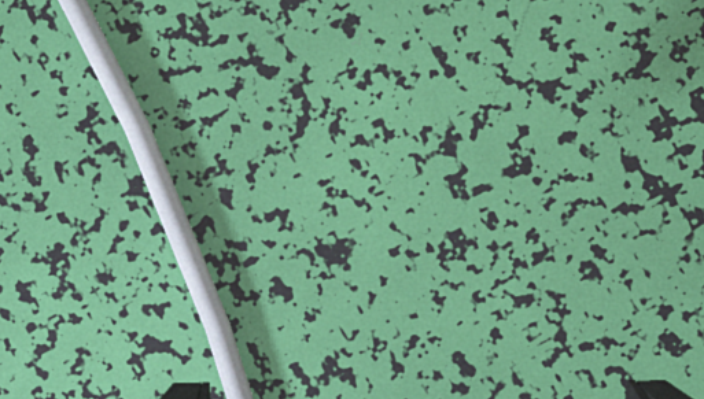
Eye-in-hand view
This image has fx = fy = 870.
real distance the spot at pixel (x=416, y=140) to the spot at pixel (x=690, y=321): 0.077 meters.
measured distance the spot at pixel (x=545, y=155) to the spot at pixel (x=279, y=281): 0.070 meters.
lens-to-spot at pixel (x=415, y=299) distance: 0.208 meters.
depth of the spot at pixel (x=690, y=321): 0.209 meters.
